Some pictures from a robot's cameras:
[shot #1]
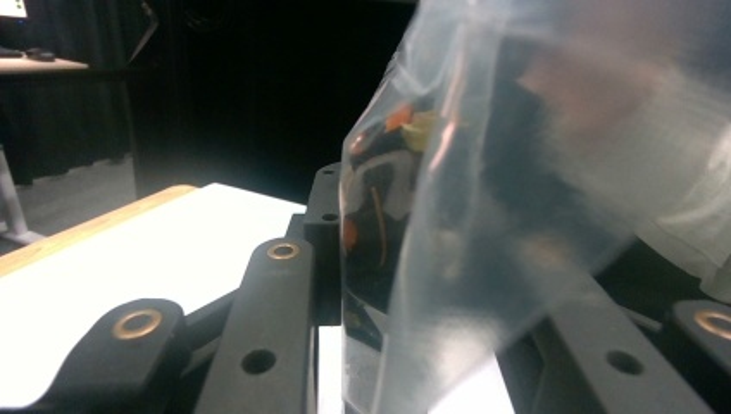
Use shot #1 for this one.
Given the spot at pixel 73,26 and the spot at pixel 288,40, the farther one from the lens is the spot at pixel 73,26.
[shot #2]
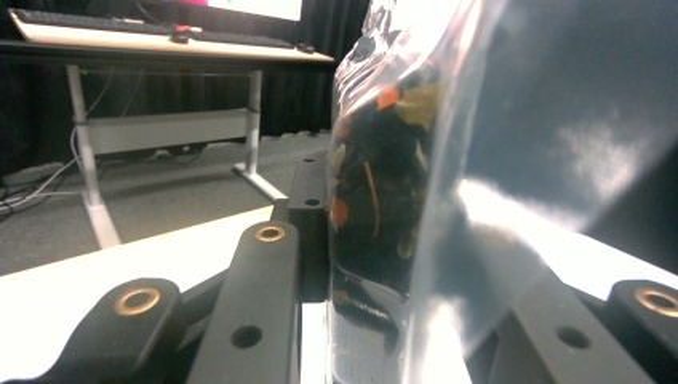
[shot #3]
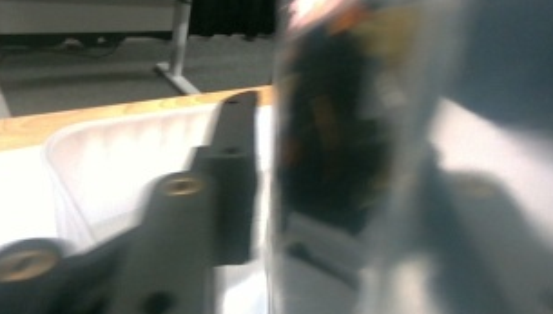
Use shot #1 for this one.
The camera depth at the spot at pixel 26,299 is one foot.
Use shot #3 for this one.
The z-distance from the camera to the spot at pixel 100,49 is seven feet.
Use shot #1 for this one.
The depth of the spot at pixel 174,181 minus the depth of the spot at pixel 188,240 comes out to three feet.
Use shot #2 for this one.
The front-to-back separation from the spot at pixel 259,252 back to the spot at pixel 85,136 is four feet.
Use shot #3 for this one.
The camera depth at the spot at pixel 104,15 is five feet.
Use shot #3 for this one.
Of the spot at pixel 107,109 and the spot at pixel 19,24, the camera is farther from the spot at pixel 19,24.
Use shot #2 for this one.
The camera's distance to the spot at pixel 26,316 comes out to one foot.
